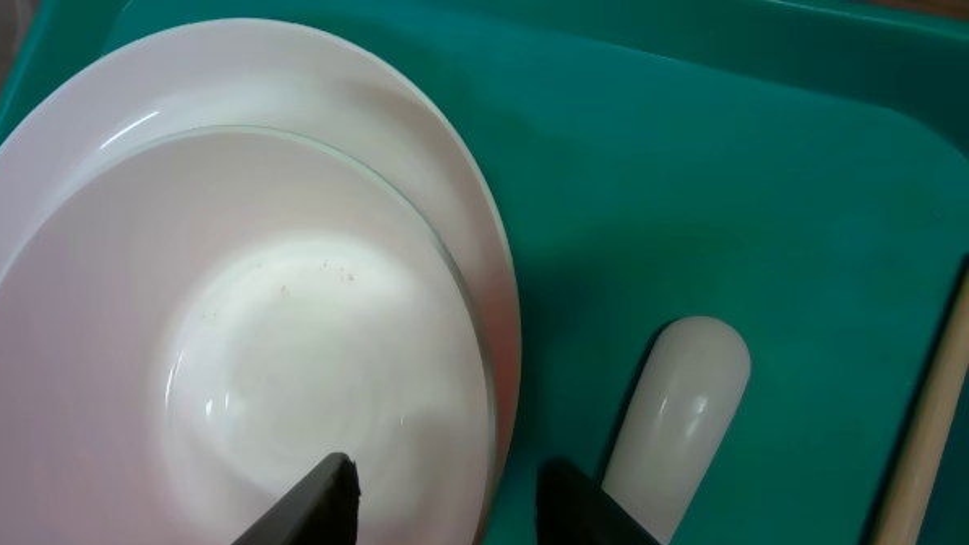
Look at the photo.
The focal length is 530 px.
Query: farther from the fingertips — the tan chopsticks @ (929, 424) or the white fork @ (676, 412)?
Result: tan chopsticks
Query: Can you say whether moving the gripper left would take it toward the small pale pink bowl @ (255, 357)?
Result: yes
